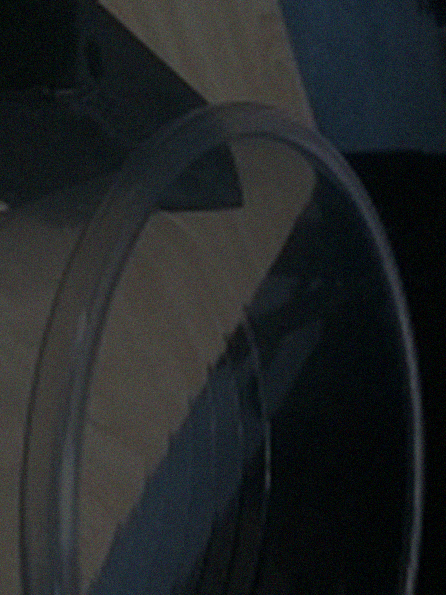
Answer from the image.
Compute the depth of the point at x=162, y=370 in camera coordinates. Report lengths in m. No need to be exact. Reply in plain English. Looks like 0.14 meters.
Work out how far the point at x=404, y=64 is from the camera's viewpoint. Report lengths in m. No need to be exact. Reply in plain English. 2.18 meters from the camera.
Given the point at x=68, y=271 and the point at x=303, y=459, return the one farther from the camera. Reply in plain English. the point at x=303, y=459
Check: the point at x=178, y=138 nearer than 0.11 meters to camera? Yes.
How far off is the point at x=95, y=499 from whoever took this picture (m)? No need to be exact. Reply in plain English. 0.14 meters or so.
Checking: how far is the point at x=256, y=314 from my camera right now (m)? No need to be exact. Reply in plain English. About 0.13 meters from the camera.
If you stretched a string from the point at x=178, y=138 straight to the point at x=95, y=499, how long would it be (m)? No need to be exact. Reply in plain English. Roughly 0.08 meters.
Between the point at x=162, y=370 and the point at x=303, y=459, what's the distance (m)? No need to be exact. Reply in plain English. Approximately 0.03 meters.
